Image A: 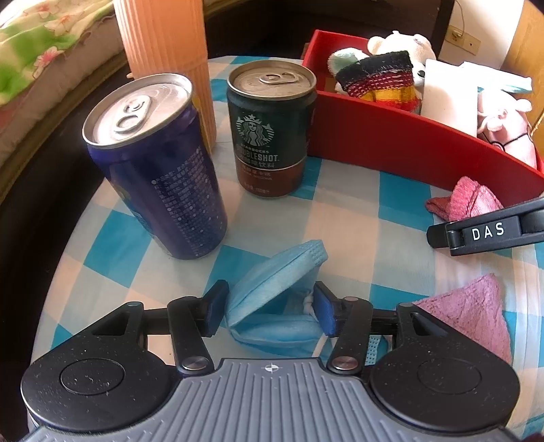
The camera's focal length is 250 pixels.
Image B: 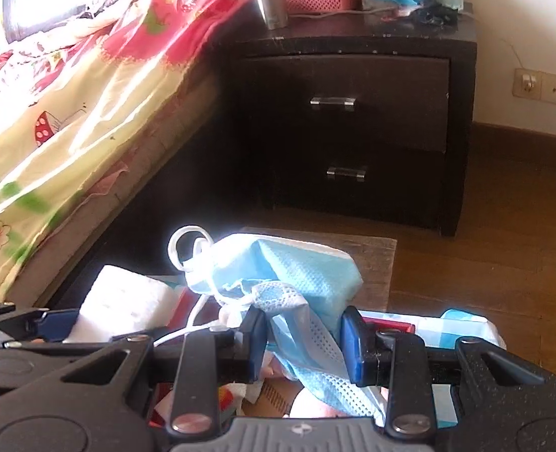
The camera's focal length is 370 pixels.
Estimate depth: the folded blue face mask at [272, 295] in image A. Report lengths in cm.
The depth is 12.2 centimetres.
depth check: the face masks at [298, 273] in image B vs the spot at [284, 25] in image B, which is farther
Farther: the spot at [284, 25] in image B
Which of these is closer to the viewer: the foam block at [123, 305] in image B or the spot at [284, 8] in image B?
The foam block at [123, 305] in image B is closer.
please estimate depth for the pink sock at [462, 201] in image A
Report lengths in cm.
Roughly 16.1 centimetres.
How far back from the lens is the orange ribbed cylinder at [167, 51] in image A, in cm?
It's roughly 12.3 centimetres from the lens.
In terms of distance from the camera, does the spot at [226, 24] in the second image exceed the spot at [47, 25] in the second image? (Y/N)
N
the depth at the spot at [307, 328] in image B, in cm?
Roughly 12.0 centimetres from the viewpoint.
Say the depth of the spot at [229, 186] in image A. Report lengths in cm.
20.9 centimetres or so.
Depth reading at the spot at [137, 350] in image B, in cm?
8.2 centimetres from the camera.
